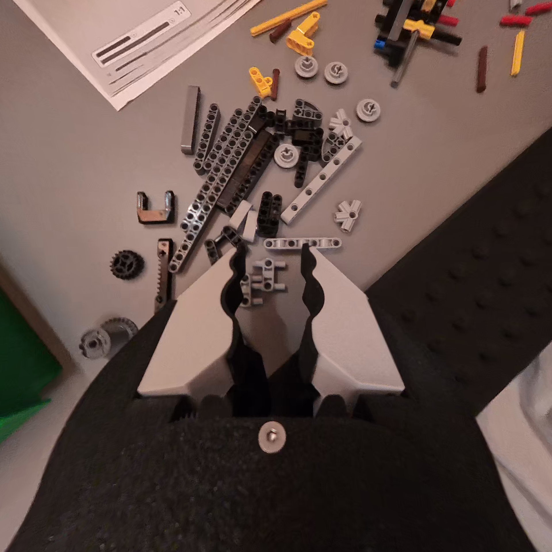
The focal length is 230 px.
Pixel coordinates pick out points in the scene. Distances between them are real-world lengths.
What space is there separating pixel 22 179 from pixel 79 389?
16.1 centimetres

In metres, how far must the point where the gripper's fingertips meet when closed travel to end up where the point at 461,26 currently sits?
0.26

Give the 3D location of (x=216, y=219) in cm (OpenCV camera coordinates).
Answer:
(-4.5, -4.2, 17.4)

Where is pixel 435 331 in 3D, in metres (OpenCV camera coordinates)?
(0.101, 0.035, 0.147)

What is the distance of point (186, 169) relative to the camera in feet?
0.58

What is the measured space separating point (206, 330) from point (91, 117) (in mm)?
213

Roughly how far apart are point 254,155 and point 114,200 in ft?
0.36

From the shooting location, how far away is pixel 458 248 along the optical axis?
0.16 metres

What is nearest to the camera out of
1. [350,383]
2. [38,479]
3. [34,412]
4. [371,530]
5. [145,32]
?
[371,530]

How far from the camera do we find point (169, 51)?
0.622 ft

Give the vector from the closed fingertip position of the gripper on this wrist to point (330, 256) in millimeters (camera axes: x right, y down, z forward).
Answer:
(41, 0, 20)

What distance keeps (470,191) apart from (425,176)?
0.04 metres

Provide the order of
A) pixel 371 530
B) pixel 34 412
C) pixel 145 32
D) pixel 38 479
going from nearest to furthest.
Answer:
1. pixel 371 530
2. pixel 34 412
3. pixel 38 479
4. pixel 145 32

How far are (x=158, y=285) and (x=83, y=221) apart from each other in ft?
0.25

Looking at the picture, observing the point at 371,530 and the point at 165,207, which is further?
the point at 165,207

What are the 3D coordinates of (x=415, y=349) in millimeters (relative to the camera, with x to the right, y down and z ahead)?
(44, 24, 74)

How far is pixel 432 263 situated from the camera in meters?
0.15

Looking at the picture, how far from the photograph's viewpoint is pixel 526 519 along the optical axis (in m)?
0.17

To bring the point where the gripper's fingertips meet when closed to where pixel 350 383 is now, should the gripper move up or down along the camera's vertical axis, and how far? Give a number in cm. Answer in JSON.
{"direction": "down", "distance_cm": 4.4}

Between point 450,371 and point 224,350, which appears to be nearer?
point 224,350

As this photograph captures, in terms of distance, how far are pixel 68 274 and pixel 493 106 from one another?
35.6cm

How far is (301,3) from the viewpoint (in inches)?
7.78

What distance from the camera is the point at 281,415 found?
14.9 centimetres

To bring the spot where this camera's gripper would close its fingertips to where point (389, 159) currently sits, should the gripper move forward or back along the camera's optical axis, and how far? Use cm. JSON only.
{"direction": "forward", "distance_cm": 3.0}

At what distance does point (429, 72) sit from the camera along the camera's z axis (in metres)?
0.19

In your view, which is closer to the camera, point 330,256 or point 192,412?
point 192,412

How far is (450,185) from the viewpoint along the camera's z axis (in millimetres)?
180
